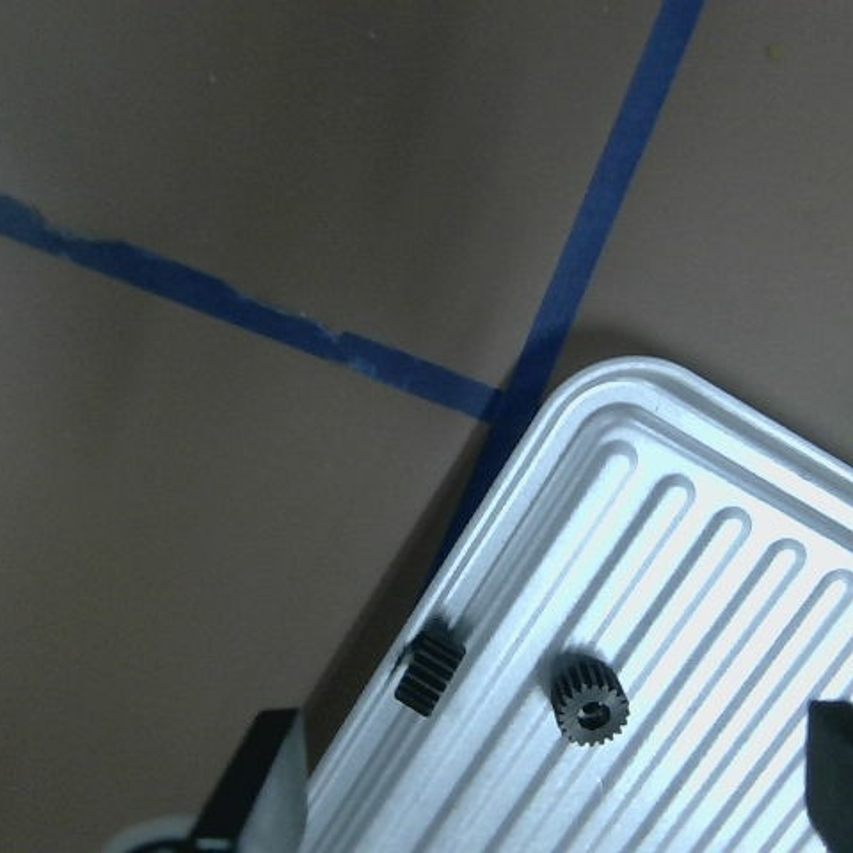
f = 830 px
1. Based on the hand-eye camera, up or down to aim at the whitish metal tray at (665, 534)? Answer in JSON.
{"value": "up"}
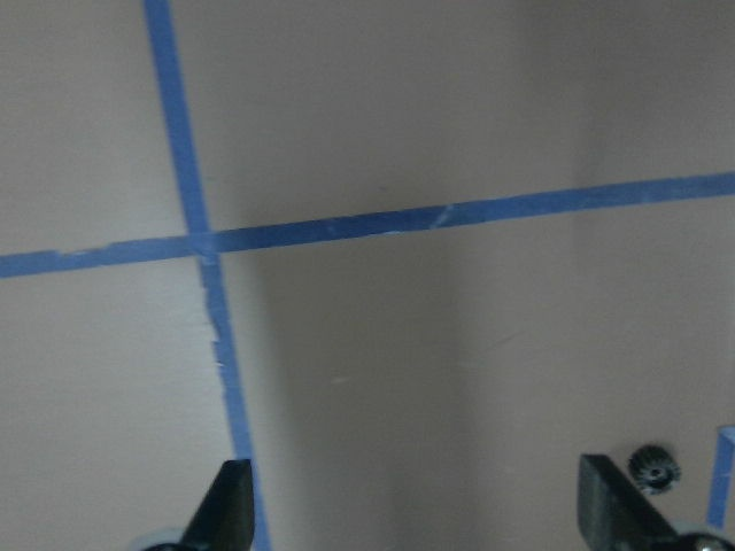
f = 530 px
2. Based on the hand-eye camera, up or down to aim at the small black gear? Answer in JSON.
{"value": "down"}
